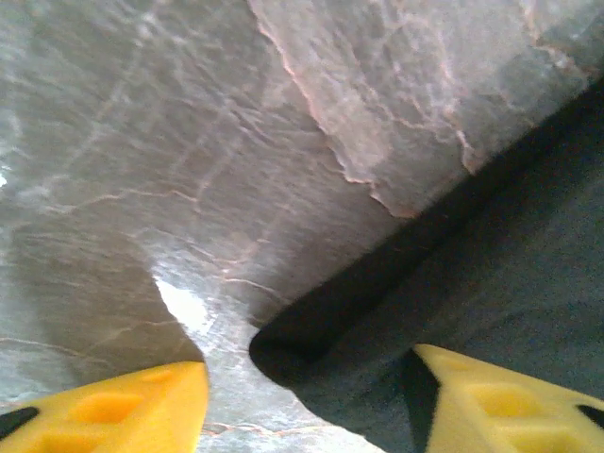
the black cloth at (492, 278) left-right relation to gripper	Right
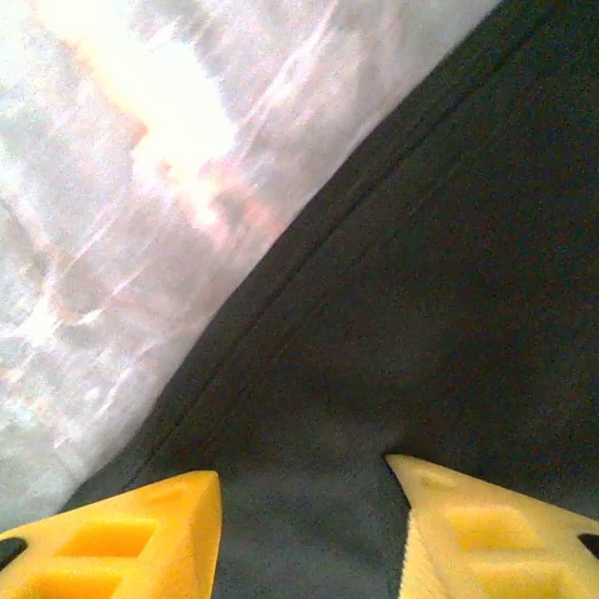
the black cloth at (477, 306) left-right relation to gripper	Right
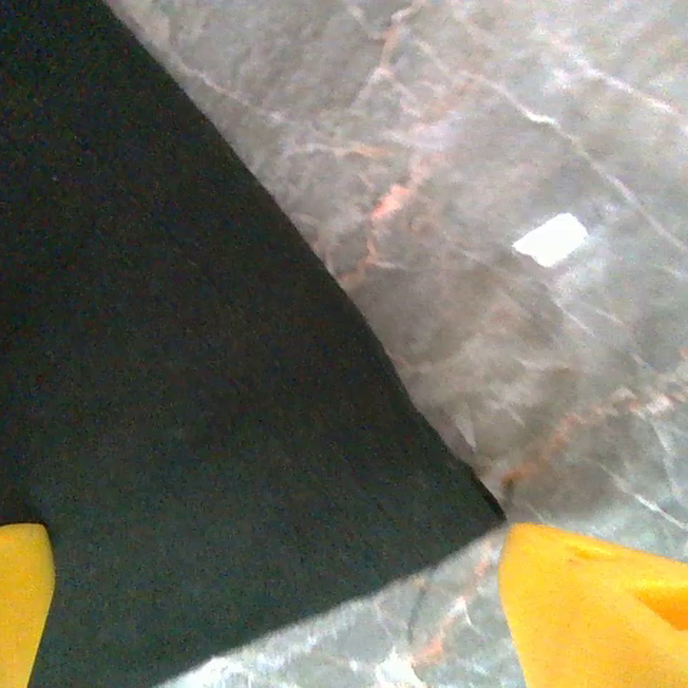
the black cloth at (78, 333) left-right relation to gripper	Left
